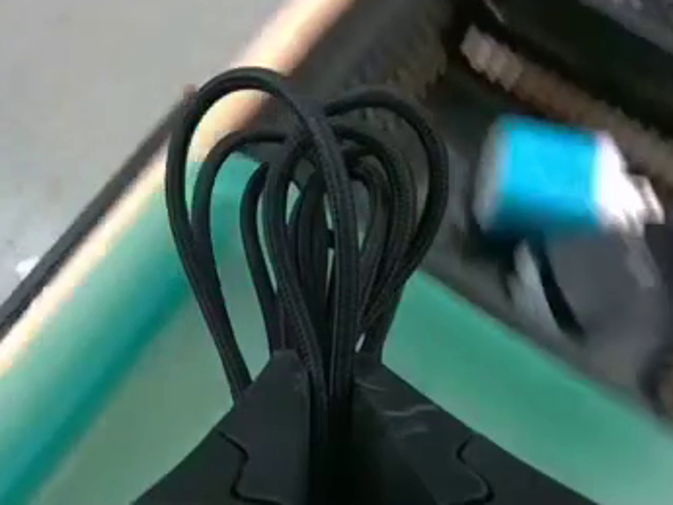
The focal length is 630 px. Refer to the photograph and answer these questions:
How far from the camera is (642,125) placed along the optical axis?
0.266 metres

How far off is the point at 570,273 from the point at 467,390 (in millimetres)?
58

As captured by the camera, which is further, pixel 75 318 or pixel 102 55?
pixel 102 55

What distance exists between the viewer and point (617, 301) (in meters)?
0.248

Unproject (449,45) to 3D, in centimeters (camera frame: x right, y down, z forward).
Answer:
(4.5, -8.5, 26.7)

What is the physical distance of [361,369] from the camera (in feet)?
0.315

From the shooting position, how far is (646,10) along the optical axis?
0.234 m

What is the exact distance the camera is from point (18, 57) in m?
1.224

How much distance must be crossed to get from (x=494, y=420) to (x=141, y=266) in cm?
13.2

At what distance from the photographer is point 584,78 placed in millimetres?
260

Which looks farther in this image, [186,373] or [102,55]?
[102,55]

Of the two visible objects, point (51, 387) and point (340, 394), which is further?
point (51, 387)

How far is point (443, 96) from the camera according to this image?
27.5cm

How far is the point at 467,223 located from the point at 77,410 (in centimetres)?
16.3

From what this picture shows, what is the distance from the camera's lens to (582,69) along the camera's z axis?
0.843 ft

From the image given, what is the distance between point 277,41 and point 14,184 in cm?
103.4

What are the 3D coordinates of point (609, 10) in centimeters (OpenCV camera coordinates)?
(9.4, -8.4, 23.2)
